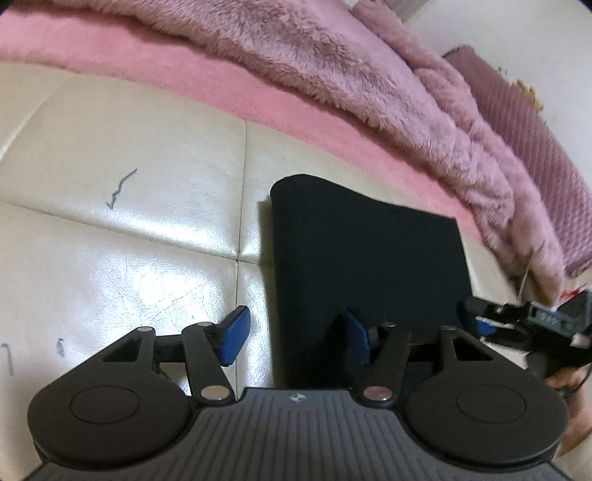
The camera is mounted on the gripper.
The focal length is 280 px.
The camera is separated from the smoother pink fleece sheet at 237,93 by 0.260 meters.
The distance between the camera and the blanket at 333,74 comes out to 0.294 meters.
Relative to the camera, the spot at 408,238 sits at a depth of 0.228 meters.
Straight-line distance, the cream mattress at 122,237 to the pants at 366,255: 0.165 meters.
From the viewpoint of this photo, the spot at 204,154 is 0.205 meters away.
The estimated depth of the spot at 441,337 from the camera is 0.082 meters.
